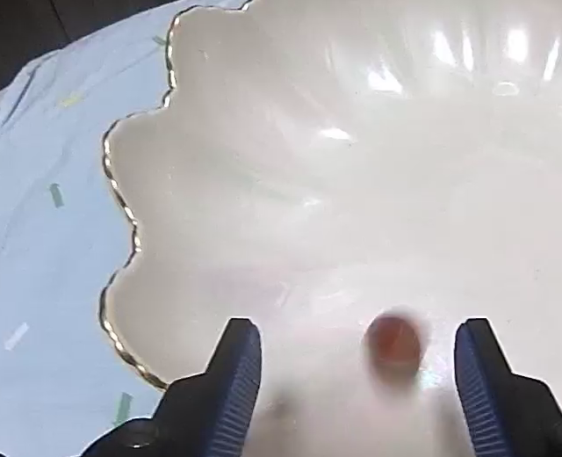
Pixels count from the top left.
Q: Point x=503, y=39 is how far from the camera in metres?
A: 0.236 m
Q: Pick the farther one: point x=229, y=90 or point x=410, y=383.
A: Point x=229, y=90
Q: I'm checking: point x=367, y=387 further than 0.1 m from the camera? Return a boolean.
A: True
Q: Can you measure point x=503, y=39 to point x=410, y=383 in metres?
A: 0.170 m
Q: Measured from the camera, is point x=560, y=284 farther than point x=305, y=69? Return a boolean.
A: False
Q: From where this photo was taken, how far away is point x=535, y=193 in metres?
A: 0.210 m
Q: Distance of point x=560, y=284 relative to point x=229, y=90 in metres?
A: 0.152 m
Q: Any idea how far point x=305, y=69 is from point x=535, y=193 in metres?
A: 0.114 m
